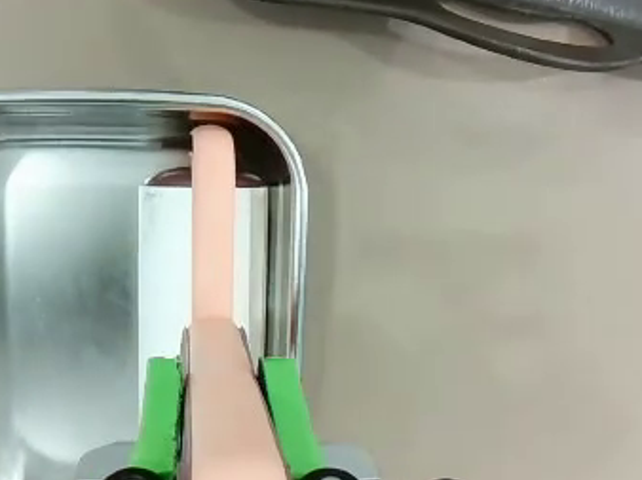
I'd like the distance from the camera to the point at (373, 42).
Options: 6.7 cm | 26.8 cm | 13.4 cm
26.8 cm
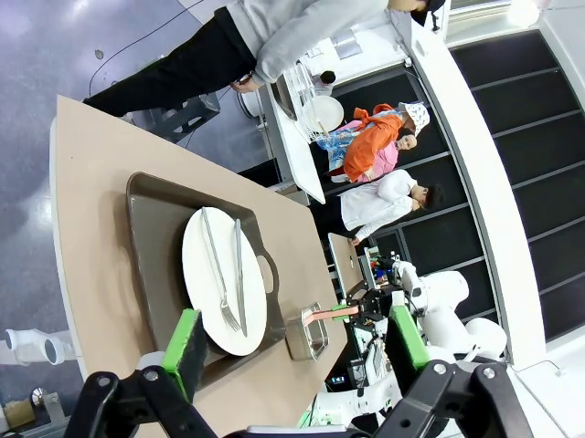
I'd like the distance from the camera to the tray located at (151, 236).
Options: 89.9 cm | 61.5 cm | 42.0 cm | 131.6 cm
42.0 cm
